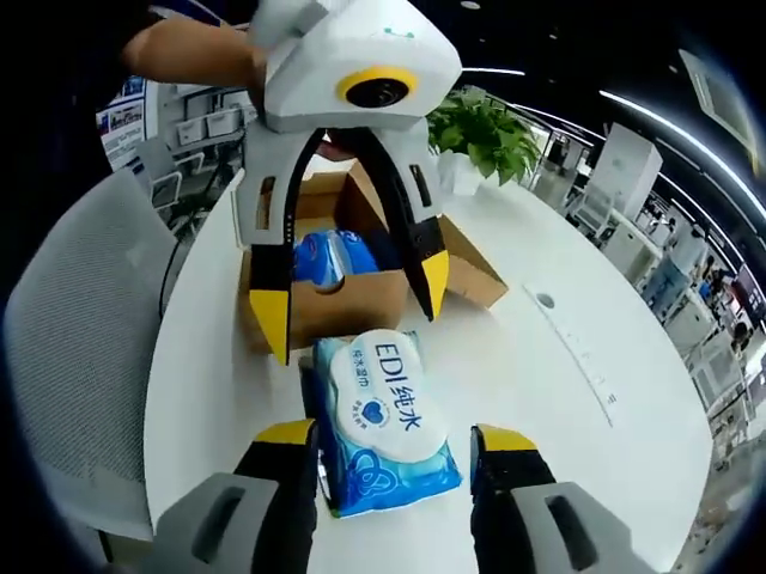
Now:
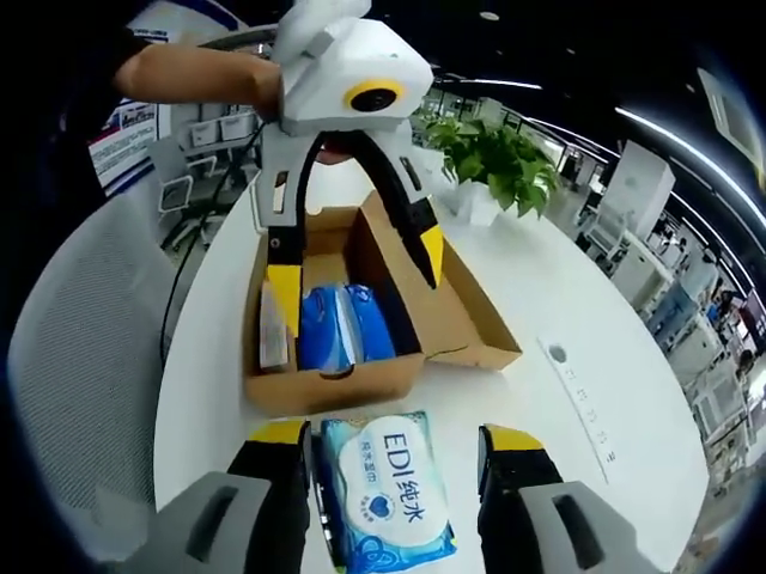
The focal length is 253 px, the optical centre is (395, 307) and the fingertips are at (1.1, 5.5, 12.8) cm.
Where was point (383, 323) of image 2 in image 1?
[372, 258]
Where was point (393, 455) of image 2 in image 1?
[385, 362]
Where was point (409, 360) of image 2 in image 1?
[396, 274]
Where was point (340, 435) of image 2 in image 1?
[331, 346]
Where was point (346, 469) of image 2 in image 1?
[337, 375]
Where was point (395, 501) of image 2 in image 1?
[389, 407]
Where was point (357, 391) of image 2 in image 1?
[348, 309]
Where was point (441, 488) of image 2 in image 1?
[436, 399]
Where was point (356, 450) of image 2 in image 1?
[346, 357]
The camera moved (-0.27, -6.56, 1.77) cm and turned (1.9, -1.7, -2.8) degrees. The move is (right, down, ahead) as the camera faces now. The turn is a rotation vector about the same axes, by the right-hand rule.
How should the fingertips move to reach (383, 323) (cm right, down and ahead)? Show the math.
Same point in image 1: (372, 258)
Lens distortion: small
With the camera's turn undone = (372, 258) rotated by (-1.9, 1.7, 2.8) degrees = (382, 266)
Shift in y = 266 − 323 = -57 px
Pixels from centre = 266 − 307 = -41 px
Depth = (focal length × move down − pixels from centre × move ahead) ÷ shift = (253 × (-6.56) − (-41) × 1.77) ÷ (-57) = (-1659.68 − (-72.57)) ÷ (-57) = -1587.11 ÷ (-57) = 27.8 cm
Right of the camera = (x − centre x) × depth ÷ focal length = (383 − 395) × 27.8 ÷ 253 = -1.3 cm
Down from the camera = (y − centre y) × depth ÷ focal length = (323 − 307) × 27.8 ÷ 253 = 1.8 cm
From the fingertips = (right, down, depth) − fingertips = (-1.3, 1.8, 27.8) − (1.1, 5.5, 12.8) = (-2.4, -3.7, 15.0) cm
Between the fingers? no
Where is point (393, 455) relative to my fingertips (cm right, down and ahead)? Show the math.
Same point in image 1: (385, 362)
Lens distortion: too large to triangulate
Estimated depth ≈ 17.0 cm
Right of the camera ≈ -0.1 cm
Down from the camera ≈ 11.3 cm
From the fingertips = (right, down, depth) − fingertips = (-0.1, 11.3, 17.0) − (1.1, 5.5, 12.8) = (-1.2, 5.8, 4.2) cm
Between the fingers? no
